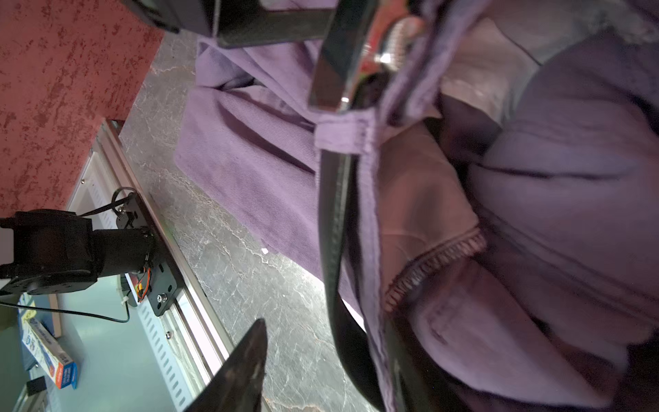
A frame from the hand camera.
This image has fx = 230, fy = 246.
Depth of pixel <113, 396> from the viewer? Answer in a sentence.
The range from the camera to pixel <113, 396> is 40.1 cm.

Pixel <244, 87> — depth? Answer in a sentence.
By my estimate, pixel <244, 87> is 27.0 cm from the camera.

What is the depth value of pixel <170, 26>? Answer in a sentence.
In this image, the depth of pixel <170, 26> is roughly 8.2 cm.

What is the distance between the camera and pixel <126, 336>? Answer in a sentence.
Pixel <126, 336> is at a depth of 39.7 cm.

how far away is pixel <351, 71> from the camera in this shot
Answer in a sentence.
Looking through the camera, pixel <351, 71> is about 7.0 cm away.

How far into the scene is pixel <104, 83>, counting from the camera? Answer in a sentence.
By my estimate, pixel <104, 83> is 48.1 cm from the camera.

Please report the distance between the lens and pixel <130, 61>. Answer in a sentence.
Pixel <130, 61> sits 48.3 cm from the camera.

